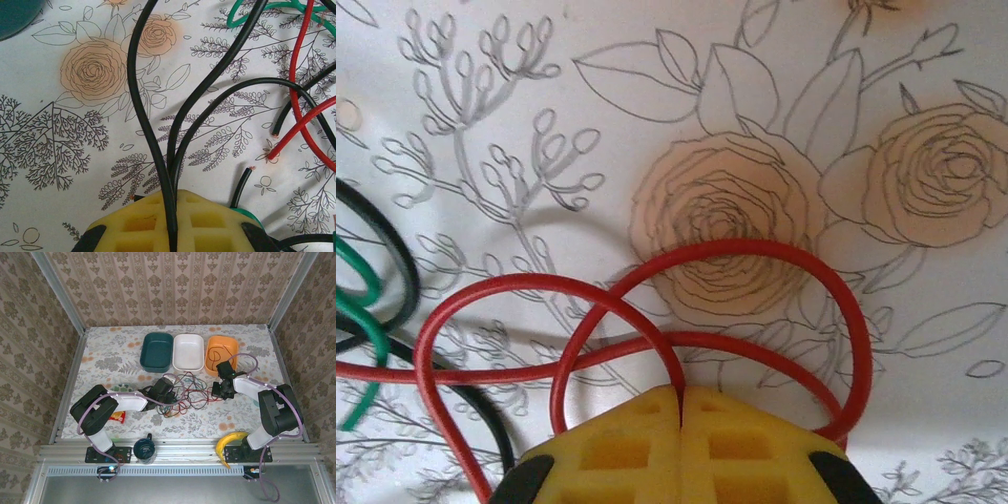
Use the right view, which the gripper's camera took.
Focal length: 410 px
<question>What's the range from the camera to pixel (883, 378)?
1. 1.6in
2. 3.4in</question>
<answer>2. 3.4in</answer>
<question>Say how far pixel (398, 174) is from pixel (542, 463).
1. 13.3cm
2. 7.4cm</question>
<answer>2. 7.4cm</answer>
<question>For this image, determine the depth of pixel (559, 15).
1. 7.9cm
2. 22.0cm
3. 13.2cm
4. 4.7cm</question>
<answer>1. 7.9cm</answer>
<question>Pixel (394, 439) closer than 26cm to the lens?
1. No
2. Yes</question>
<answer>2. Yes</answer>
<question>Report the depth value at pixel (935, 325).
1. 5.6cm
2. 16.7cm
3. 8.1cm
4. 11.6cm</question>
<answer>3. 8.1cm</answer>
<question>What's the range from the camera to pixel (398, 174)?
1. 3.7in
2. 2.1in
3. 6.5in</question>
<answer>1. 3.7in</answer>
